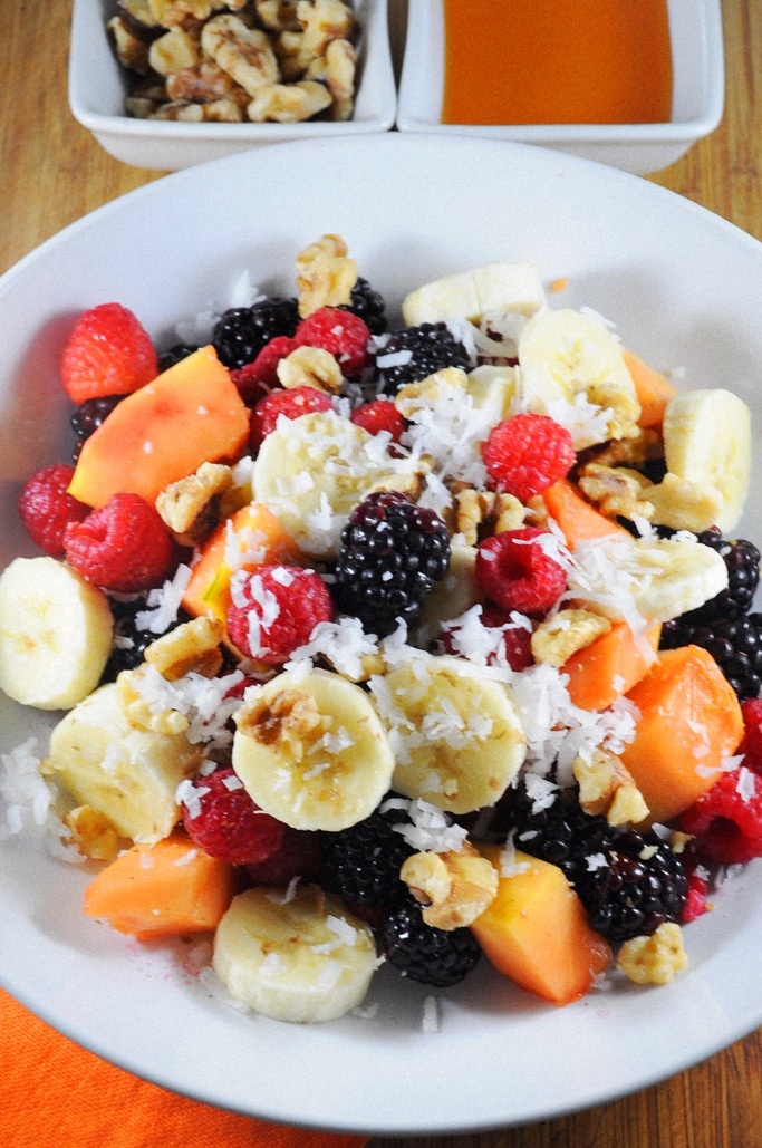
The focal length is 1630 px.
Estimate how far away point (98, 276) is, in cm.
35.0
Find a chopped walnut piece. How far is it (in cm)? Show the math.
Location: (451, 885)
Edge pixels: (399, 875), (495, 893)
Apparent size = sqrt((495 - 399)^2 + (893 - 875)^2) = 98 px
Real size ≈ 1.7 cm
Distance = focal length * real size / apparent size = 1630 * 1.7 / 98 = 28.3 cm
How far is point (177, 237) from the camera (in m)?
0.36
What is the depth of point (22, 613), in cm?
31.8
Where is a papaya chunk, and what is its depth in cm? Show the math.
Location: (163, 432)
Edge pixels: (71, 493), (234, 386)
Apparent size = sqrt((234 - 71)^2 + (493 - 386)^2) = 195 px
Real size ≈ 4.0 cm
Distance = focal length * real size / apparent size = 1630 * 4.0 / 195 = 33.4 cm
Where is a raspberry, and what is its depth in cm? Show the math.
Location: (121, 546)
Edge pixels: (64, 542), (173, 549)
Apparent size = sqrt((173 - 64)^2 + (549 - 542)^2) = 109 px
Real size ≈ 2.2 cm
Distance = focal length * real size / apparent size = 1630 * 2.2 / 109 = 32.9 cm
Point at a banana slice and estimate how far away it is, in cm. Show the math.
Location: (312, 750)
Edge pixels: (257, 686), (368, 816)
Apparent size = sqrt((368 - 257)^2 + (816 - 686)^2) = 171 px
Real size ≈ 3.0 cm
Distance = focal length * real size / apparent size = 1630 * 3.0 / 171 = 28.6 cm
